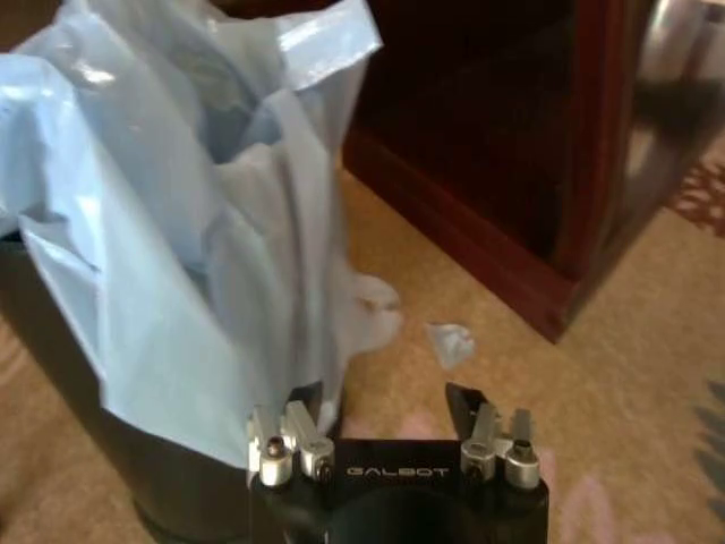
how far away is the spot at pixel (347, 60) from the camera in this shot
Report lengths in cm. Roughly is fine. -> 24
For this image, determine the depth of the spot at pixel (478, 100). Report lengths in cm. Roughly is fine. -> 71
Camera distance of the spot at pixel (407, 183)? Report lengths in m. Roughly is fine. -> 0.58
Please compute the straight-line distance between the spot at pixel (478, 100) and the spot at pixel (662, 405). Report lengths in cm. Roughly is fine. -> 48
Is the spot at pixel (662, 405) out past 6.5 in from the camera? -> Yes
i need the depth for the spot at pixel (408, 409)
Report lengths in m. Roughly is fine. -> 0.41
